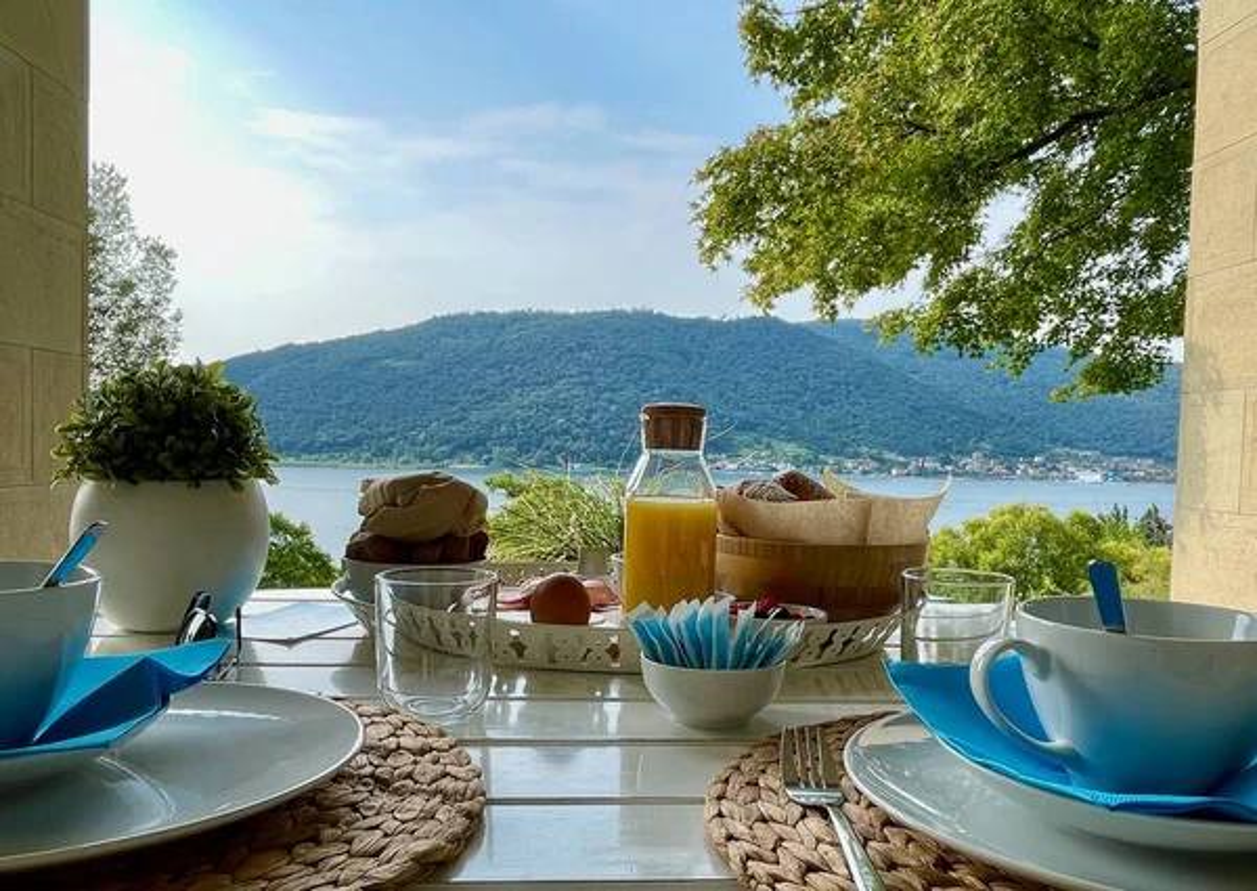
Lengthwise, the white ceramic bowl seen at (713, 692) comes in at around 9.5 centimetres.
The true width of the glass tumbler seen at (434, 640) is 8.5 centimetres.
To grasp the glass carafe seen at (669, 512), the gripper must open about 8.4 centimetres.
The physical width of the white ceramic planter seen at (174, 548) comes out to 18.3 centimetres.
